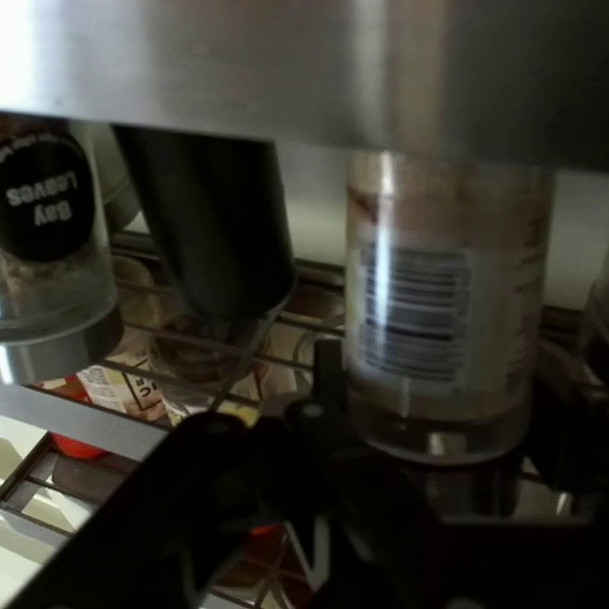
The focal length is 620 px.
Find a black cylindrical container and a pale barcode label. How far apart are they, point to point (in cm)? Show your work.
Black cylindrical container: at (208, 180), depth ≈ 14.9 cm
Pale barcode label: at (411, 345), depth ≈ 12.1 cm
Offset across the image ≈ 5.8 cm
Depth offset = 14.9 − 12.1 = 2.8 cm
Distance = √(offset across the image² + depth offset²) = √(5.8² + 2.8²) = 6.4 cm
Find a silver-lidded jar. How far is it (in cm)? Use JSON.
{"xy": [9, 210], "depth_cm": 13.8}
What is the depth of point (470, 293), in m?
0.114
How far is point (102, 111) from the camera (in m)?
0.106
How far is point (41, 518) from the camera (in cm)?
33.2
